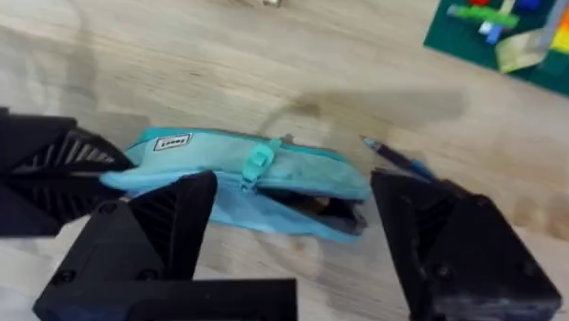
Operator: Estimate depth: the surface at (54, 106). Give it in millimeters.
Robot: 368
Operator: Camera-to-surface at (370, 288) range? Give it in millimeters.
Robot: 350
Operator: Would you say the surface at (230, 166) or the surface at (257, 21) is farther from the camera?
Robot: surface at (257, 21)
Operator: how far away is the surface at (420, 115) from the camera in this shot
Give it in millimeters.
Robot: 337
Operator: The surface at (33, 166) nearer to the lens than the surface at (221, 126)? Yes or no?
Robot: Yes
